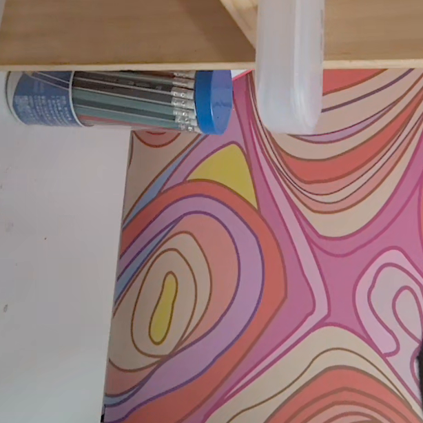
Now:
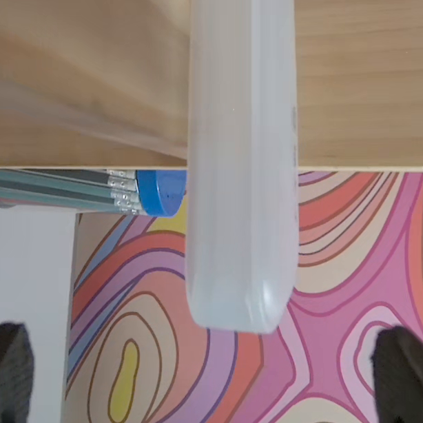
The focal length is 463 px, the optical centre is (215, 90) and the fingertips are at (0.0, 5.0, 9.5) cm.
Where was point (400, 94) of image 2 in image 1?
[398, 9]
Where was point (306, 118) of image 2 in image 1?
[330, 25]
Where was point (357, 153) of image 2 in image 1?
[365, 51]
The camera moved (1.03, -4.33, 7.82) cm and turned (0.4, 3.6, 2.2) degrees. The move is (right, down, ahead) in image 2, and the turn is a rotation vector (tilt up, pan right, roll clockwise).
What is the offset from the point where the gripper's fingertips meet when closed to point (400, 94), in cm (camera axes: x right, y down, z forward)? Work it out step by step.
Match in image 1: (398, 9)
Lens distortion: small, but non-square pixels can throw off triangulation
Estimated depth ≈ 17.6 cm
Right of the camera = (x - centre x) × depth / focal length = (400 - 215) × 17.6 / 463 = 7.0 cm
Down from the camera = (y - centre y) × depth / focal length = (94 - 90) × 17.6 / 463 = 0.2 cm
Offset = (right, down, depth) - fingertips = (7.0, 0.2, 17.6) - (0.0, 5.0, 9.5) = (7.0, -4.8, 8.1) cm
If I closed now, would that point be between the fingertips? no
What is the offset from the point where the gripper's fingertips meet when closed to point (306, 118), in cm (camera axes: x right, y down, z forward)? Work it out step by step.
Match in image 1: (330, 25)
Lens distortion: small, but non-square pixels can throw off triangulation
Estimated depth ≈ 18.2 cm
Right of the camera = (x - centre x) × depth / focal length = (306 - 215) × 18.2 / 463 = 3.6 cm
Down from the camera = (y - centre y) × depth / focal length = (118 - 90) × 18.2 / 463 = 1.1 cm
Offset = (right, down, depth) - fingertips = (3.6, 1.1, 18.2) - (0.0, 5.0, 9.5) = (3.6, -3.9, 8.7) cm
If I closed now, would that point be between the fingertips? no
